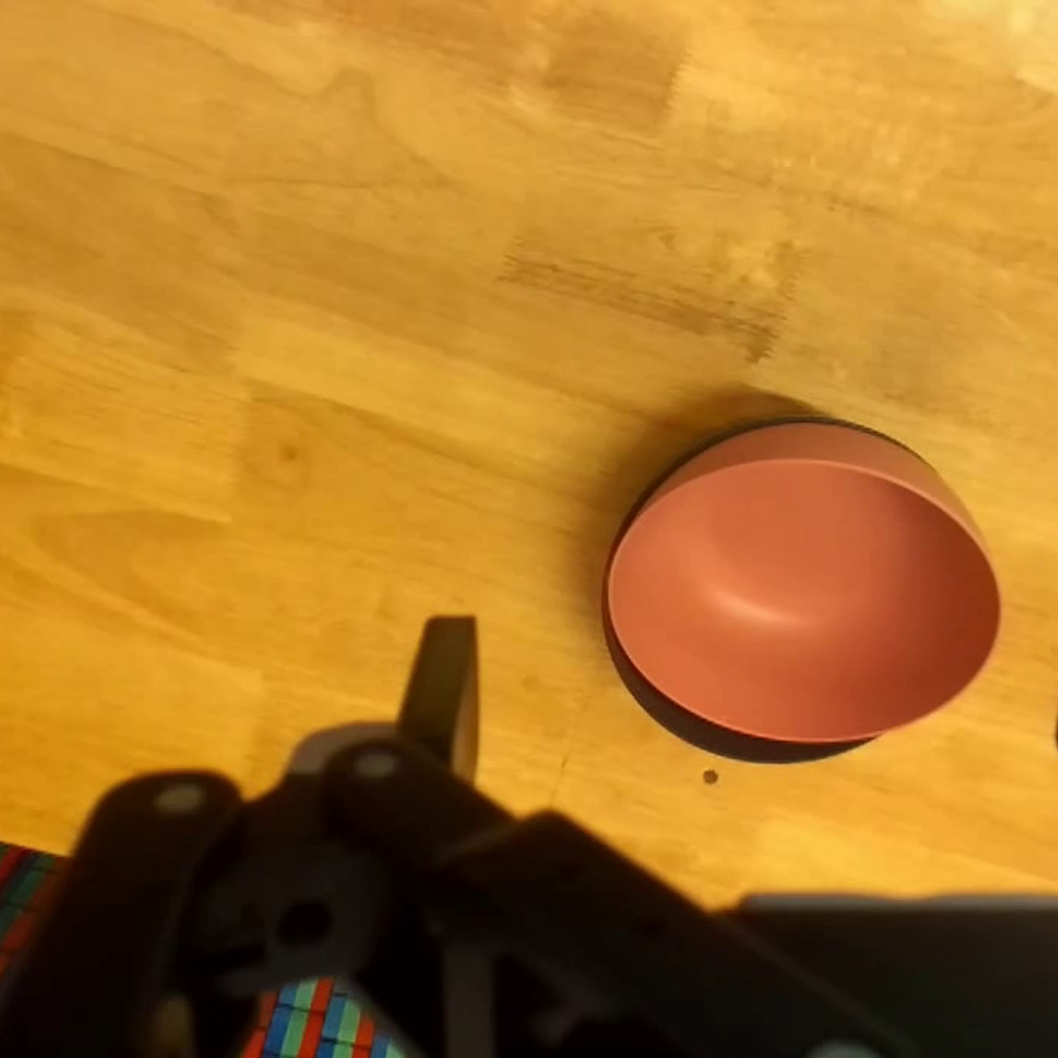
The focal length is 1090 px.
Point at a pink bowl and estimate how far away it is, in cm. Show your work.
Pixel: (802, 582)
Endpoints: (627, 657), (968, 518)
Size in pixels = √((968 − 627)² + (657 − 518)²) = 368 px
Physical size ≈ 17.3 cm
Distance = focal length × physical size / size in pixels = 1090 × 17.3 / 368 = 51.2 cm
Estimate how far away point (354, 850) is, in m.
0.109
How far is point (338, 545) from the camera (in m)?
0.567
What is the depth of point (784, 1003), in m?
0.073
